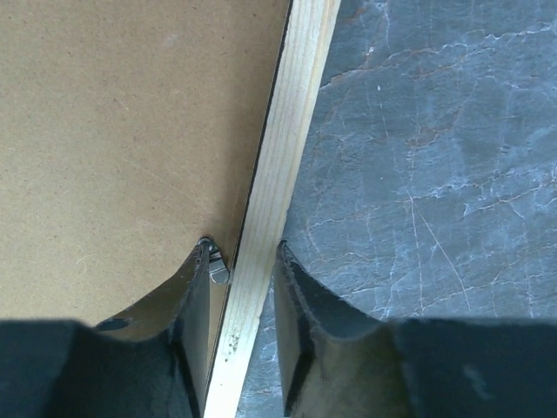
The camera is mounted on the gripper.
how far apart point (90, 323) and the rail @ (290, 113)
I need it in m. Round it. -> Around 0.12 m.
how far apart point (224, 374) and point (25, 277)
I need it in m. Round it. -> Around 0.09 m.
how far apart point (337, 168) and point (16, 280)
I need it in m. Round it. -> Around 0.14 m.
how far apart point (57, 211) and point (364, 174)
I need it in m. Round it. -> Around 0.12 m.
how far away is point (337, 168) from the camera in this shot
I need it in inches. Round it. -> Around 6 in.
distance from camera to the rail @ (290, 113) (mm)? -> Around 129 mm.
